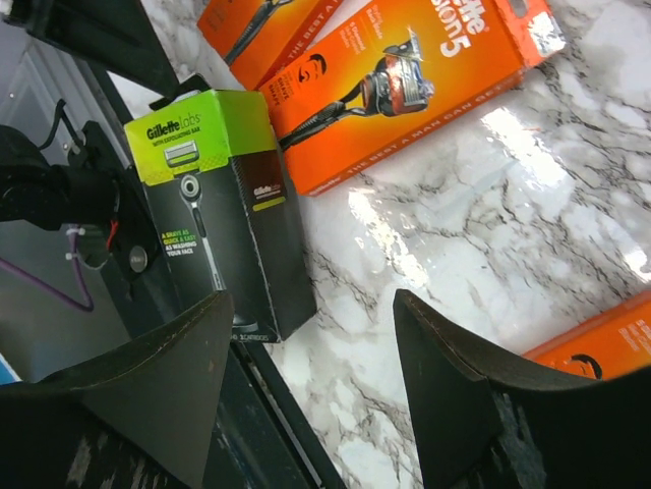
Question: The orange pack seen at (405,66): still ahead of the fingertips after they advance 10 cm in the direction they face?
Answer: Yes

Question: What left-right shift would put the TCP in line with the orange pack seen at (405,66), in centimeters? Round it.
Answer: 6 cm to the right

